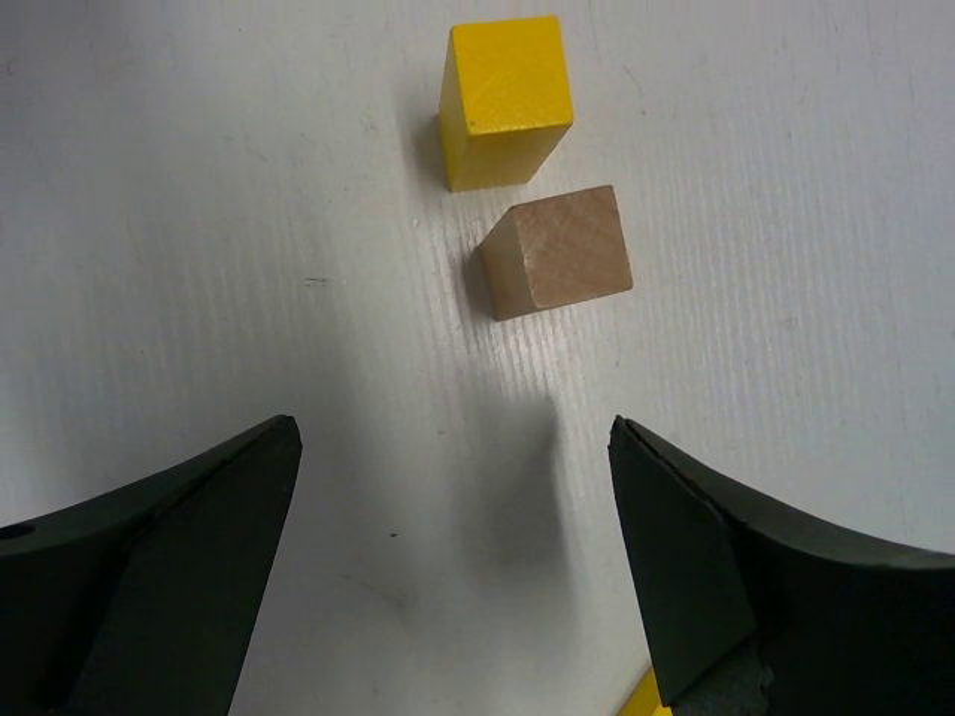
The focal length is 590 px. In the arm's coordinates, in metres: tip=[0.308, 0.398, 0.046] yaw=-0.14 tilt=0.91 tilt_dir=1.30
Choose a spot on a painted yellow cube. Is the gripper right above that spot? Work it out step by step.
Painted yellow cube: at (505, 112)
Going straight down, the gripper lands at: (441, 422)
Error right in the image ≈ 0.008 m
Error up in the image ≈ 0.072 m
Image right, in the arm's axes = (cos(yaw), sin(yaw)) = (cos(-0.14), sin(-0.14)) = (0.990, -0.140)
Image up, in the arm's axes = (-sin(yaw), cos(yaw)) = (0.140, 0.990)
Move = error right × image right + error up × image up = 0.008 × (0.990, -0.140) + 0.072 × (0.140, 0.990) = (0.018, 0.070) m
Goal = tip + move = (0.308, 0.398) + (0.018, 0.070) = (0.326, 0.468) m
Distance to move = √(0.018² + 0.070²) = 0.072 m
Lined up (within 0.02 m)? 0.072 ≥ 0.02, so no
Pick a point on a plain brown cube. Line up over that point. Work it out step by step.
Plain brown cube: at (555, 252)
Going straight down, the gripper lands at: (441, 422)
Error right in the image ≈ 0.020 m
Error up in the image ≈ 0.041 m
Image right, in the arm's axes = (cos(yaw), sin(yaw)) = (cos(-0.14), sin(-0.14)) = (0.990, -0.140)
Image up, in the arm's axes = (-sin(yaw), cos(yaw)) = (0.140, 0.990)
Move = error right × image right + error up × image up = 0.020 × (0.990, -0.140) + 0.041 × (0.140, 0.990) = (0.026, 0.038) m
Goal = tip + move = (0.308, 0.398) + (0.026, 0.038) = (0.334, 0.436) m
Distance to move = √(0.026² + 0.038²) = 0.046 m
Lined up before moving (within 0.02 m)? 0.046 ≥ 0.02, so no
